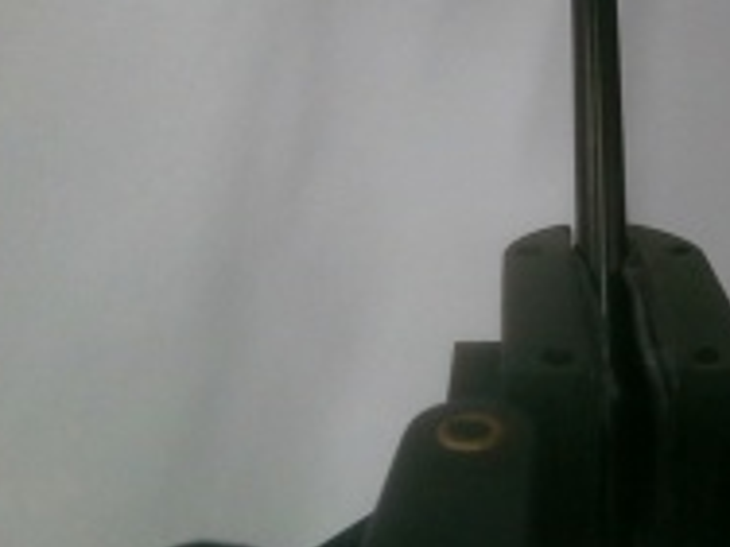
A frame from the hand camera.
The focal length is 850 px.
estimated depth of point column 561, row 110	0.195 metres
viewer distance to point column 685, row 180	0.187 metres
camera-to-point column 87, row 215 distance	0.188 metres
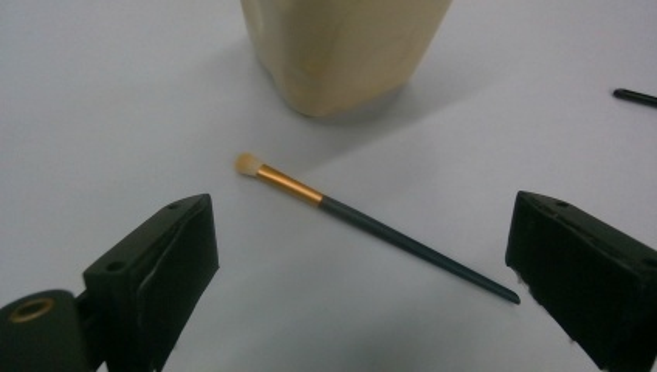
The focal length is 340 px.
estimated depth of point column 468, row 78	0.210 metres
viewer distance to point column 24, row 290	0.152 metres
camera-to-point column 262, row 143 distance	0.184 metres
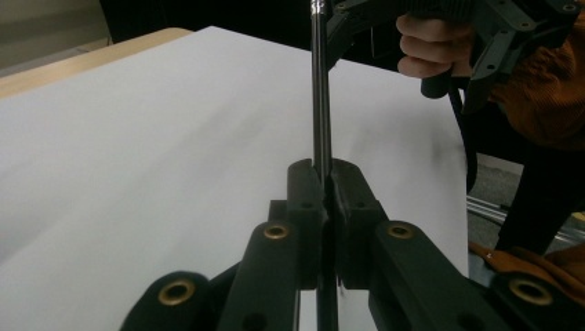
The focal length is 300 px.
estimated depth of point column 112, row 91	0.373 metres
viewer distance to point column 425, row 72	0.248 metres
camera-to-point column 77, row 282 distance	0.189 metres
